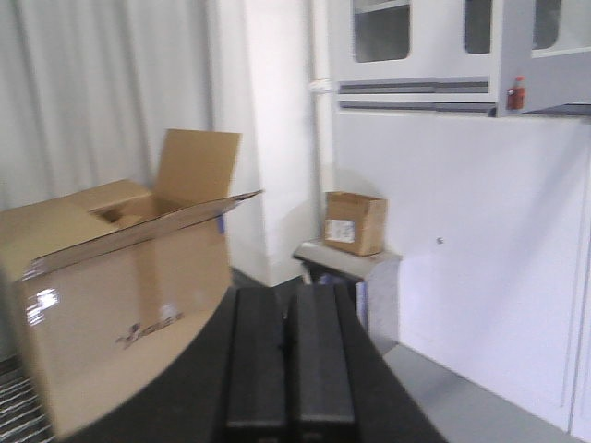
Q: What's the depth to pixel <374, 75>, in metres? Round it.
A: 1.50
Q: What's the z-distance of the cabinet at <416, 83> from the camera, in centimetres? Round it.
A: 138
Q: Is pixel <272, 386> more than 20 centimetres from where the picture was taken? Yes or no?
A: no
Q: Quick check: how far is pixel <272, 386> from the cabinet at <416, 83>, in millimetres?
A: 1420
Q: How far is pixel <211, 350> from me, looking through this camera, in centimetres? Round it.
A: 8
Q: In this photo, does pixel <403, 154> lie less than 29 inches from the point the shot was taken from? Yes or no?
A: no
